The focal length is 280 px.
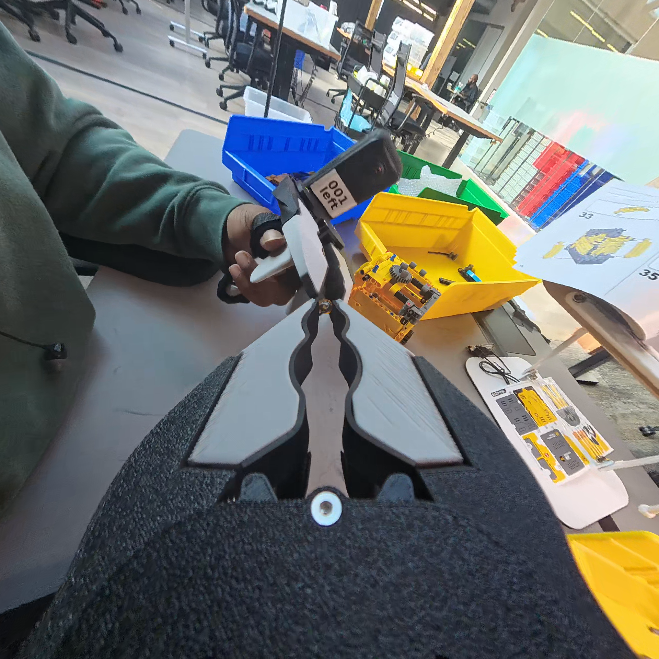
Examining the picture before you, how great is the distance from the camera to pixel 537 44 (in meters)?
4.239

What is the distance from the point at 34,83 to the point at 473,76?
6.782m

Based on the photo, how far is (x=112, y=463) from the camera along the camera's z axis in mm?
207

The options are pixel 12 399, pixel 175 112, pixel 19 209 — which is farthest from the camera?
pixel 175 112

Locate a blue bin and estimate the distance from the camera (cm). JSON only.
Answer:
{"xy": [281, 157], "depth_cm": 58.9}

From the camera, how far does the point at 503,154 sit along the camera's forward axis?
4673mm

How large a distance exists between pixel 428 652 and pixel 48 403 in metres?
0.271

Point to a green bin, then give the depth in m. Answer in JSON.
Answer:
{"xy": [474, 192], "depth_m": 0.811}

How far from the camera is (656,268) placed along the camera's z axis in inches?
9.77

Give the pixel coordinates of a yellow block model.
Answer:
[388, 296]

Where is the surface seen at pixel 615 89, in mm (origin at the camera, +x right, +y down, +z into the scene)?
(3421, -2870, 3310)

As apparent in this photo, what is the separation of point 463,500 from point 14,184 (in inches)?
12.56

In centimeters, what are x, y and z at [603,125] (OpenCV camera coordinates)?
(336.4, -251.2, 339.8)

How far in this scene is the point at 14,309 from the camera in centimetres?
18.5

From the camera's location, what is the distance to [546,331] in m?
2.117

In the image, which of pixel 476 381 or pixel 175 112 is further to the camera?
pixel 175 112

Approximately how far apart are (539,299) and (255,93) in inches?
119.76

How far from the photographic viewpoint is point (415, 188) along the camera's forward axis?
618mm

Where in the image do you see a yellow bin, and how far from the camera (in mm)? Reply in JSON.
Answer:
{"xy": [446, 221], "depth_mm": 581}

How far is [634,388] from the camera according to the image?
204.5cm

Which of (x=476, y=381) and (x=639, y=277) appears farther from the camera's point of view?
(x=476, y=381)
